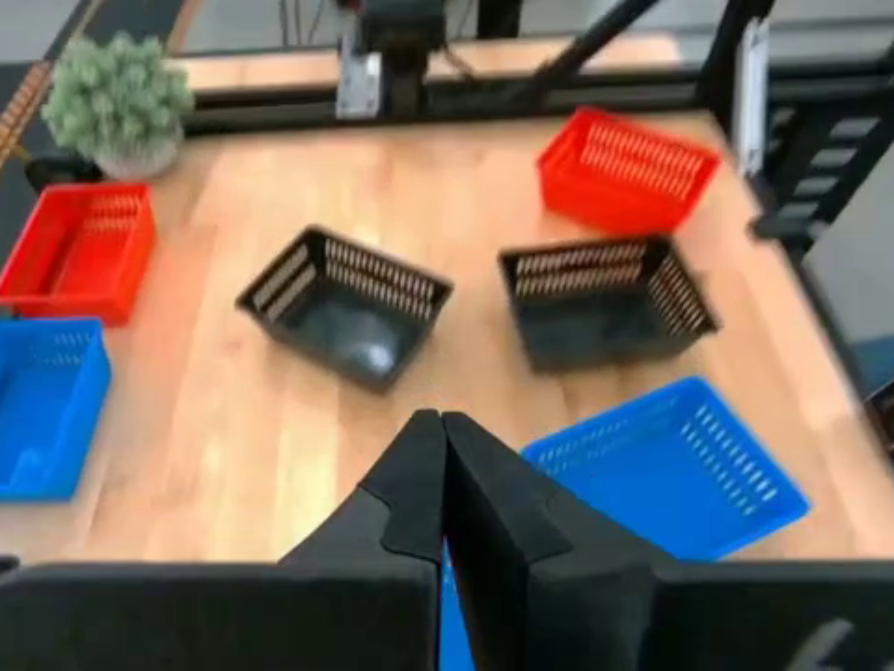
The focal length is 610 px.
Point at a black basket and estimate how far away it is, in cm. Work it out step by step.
Location: (338, 301)
Edge pixels: (271, 263), (421, 342)
Span in pixels = √((421 − 271)² + (342 − 263)²) = 170 px
Physical span ≈ 15.2 cm
Depth = focal length × physical span ÷ span in pixels = 610 × 15.2 ÷ 170 = 54.5 cm
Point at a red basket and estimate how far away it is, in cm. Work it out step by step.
Location: (624, 176)
Edge pixels: (546, 150), (695, 204)
Span in pixels = √((695 − 546)² + (204 − 150)²) = 158 px
Physical span ≈ 15.6 cm
Depth = focal length × physical span ÷ span in pixels = 610 × 15.6 ÷ 158 = 60.2 cm
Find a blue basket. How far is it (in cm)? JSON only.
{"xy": [2, 440], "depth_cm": 50.1}
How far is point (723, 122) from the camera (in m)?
0.702
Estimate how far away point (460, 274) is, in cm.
58.7
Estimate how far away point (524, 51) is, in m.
0.813
